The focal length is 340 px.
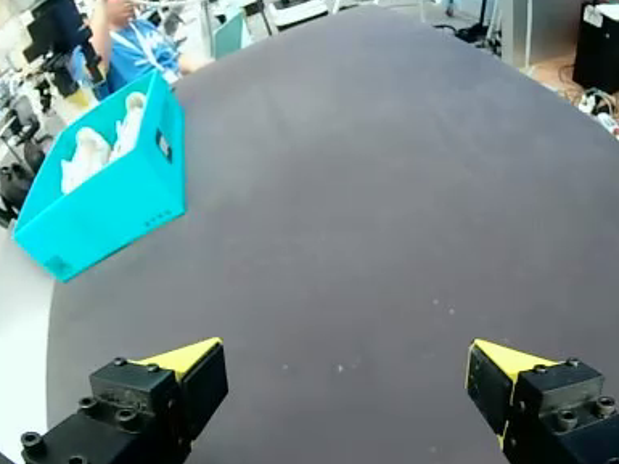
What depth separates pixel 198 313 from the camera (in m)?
0.387

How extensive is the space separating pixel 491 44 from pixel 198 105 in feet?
7.220

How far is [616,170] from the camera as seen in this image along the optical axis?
315 mm

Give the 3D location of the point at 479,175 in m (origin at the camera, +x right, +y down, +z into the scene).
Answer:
(0.213, -0.070, 0.385)

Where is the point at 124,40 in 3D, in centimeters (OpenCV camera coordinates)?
(-79.0, -76.4, 109.0)

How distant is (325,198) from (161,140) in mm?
303

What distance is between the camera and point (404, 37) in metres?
0.685

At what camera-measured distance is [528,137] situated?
1.303ft

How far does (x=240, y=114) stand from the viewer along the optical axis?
0.648 m

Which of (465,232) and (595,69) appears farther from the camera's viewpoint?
(595,69)

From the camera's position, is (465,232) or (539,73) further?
(539,73)

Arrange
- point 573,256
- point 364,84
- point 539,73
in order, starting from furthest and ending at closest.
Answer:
point 539,73
point 364,84
point 573,256

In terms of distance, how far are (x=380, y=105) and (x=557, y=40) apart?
2.035m

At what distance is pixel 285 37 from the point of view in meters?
0.890

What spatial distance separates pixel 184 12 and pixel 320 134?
445.4cm

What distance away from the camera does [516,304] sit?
28.0 cm

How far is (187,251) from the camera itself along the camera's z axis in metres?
0.457
